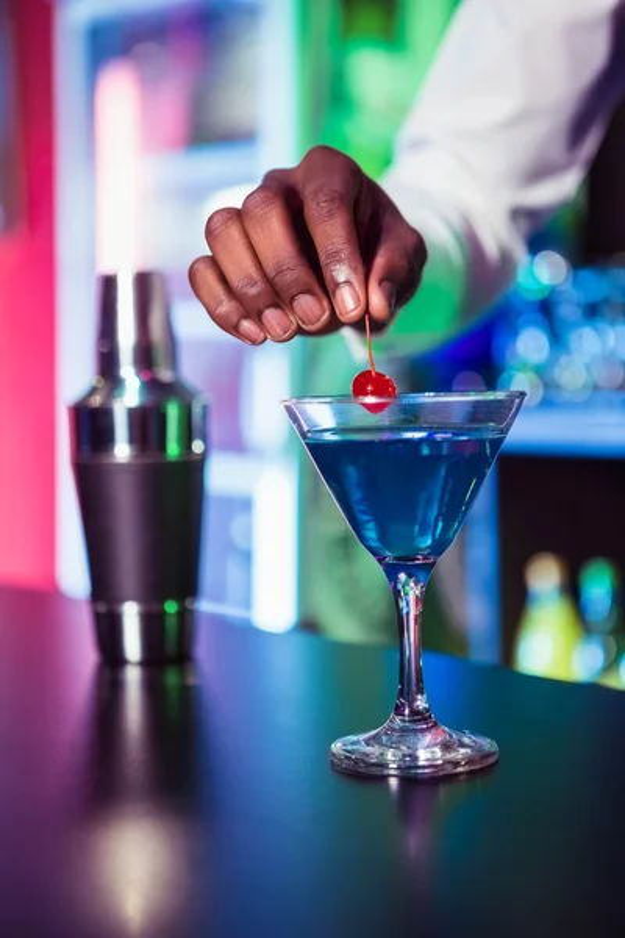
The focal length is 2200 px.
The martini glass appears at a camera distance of 3.3 feet.
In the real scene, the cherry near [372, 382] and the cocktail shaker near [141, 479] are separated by 0.9 feet, point to point.
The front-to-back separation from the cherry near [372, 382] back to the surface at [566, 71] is 2.5 feet.
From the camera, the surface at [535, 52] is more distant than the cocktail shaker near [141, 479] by 1.6 feet.
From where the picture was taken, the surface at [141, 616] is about 4.1 feet away.
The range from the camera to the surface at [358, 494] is 3.3 feet.
